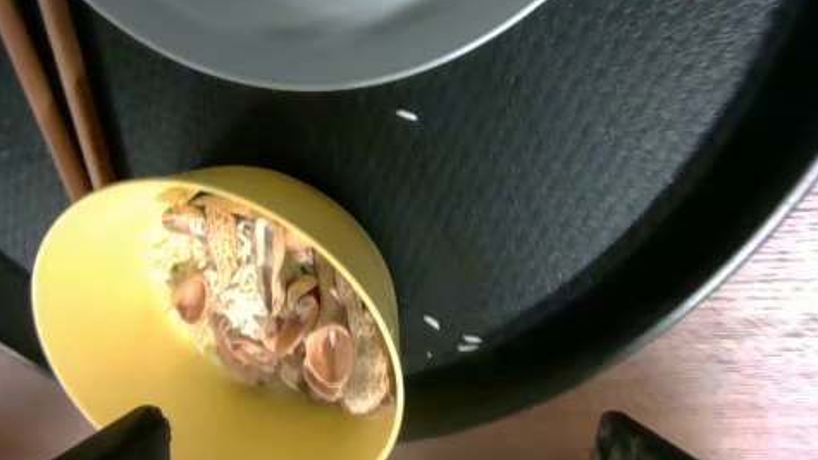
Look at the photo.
1. Which way, and how far, should the hand shift sideways to be centered on the black tray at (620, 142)? Reply in plain English.
Looks like 2.7 in to the right.
2. wrist view, how much up or down to line the jaws with the black tray? Reply in plain English.
Moving 1.1 in up aligns it.
3. The grey-white plate at (297, 7) left of the gripper? Return a boolean.
True
4. I want to point straight at the grey-white plate at (297, 7). In my camera view, up or down? Reply in plain English.
The answer is up.
5. How far away does the grey-white plate at (297, 7) sit from the point where this was shot? Reply in plain English.
Somewhere near 6.3 in.
